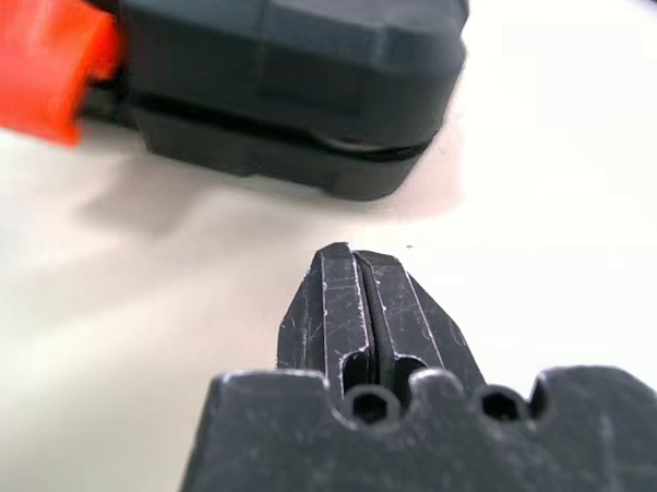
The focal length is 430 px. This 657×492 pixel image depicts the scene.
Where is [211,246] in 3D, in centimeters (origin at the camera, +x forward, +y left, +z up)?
(14.1, 3.9, 0.0)

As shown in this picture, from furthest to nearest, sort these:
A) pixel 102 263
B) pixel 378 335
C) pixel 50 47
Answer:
pixel 102 263
pixel 50 47
pixel 378 335

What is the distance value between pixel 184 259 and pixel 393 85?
82mm

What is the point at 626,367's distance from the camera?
0.15 metres

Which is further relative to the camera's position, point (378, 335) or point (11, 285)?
point (11, 285)

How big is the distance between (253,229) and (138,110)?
5.1 cm

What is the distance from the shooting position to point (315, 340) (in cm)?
6.5

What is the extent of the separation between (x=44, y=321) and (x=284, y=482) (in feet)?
0.36

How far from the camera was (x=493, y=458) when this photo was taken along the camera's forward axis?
4.1 cm

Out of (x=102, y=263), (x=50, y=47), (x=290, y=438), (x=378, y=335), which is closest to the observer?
(x=290, y=438)

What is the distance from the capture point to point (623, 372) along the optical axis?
0.05 metres

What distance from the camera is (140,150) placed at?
0.15 metres

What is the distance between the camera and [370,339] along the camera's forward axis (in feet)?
0.21

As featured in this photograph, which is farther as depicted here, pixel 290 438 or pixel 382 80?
pixel 382 80

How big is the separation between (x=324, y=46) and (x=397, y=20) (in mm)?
21

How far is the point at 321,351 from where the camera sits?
63mm

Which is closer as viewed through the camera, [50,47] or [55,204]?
[50,47]

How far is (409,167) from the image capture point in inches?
5.99

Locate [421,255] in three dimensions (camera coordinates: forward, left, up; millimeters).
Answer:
(158, -34, -3)

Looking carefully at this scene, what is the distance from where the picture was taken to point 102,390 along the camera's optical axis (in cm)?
11.3

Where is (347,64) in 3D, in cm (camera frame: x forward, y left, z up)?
(11.0, -0.5, 4.6)

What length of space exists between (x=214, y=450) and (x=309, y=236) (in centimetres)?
11.3

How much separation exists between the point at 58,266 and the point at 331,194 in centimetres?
9.5
